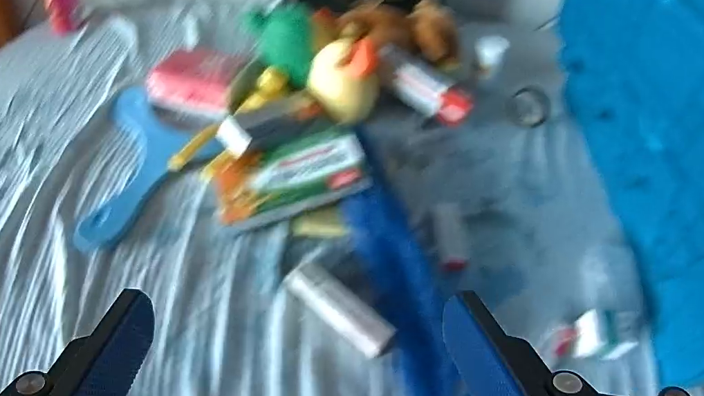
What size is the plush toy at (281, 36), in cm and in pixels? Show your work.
True span ≈ 9.7 cm
Edges: (276, 7), (291, 82)
Span in the image = √((291 - 276)² + (82 - 7)²) = 76 px
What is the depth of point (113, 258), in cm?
38.4
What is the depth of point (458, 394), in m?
0.296
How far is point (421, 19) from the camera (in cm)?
54.9
